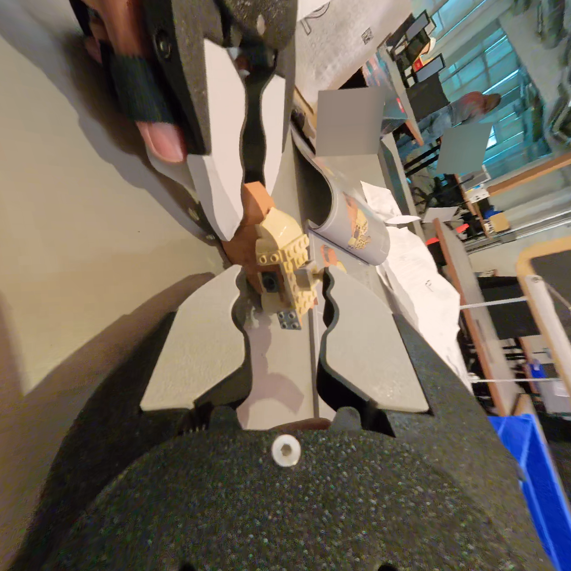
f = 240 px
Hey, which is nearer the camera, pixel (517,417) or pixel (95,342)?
Pixel (95,342).
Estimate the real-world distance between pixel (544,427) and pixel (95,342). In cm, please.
~273.9cm.
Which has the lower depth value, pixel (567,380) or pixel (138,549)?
Pixel (138,549).
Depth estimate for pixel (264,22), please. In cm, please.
~11.3cm.
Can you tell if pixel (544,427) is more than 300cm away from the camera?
No.
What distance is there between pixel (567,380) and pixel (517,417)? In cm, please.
~18.6cm.
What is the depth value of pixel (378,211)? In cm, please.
~41.0cm.
